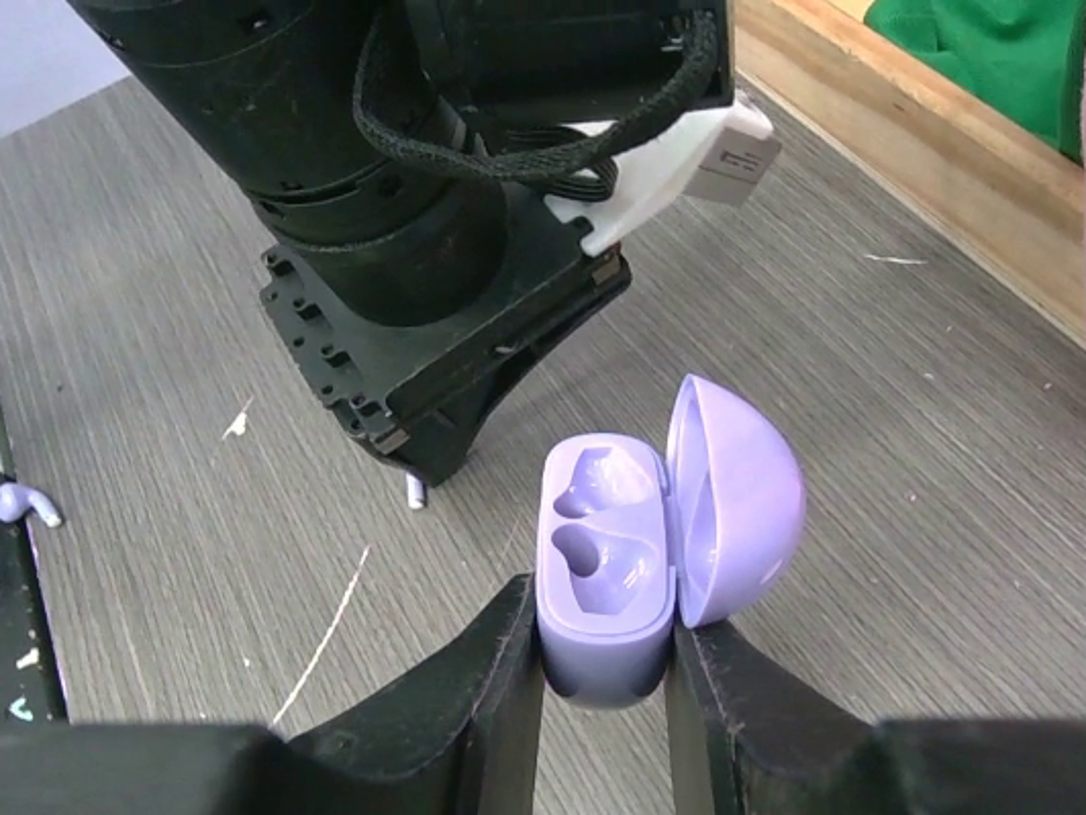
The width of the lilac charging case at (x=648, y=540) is 0.044 metres.
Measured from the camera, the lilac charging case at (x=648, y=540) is 0.123 metres away.
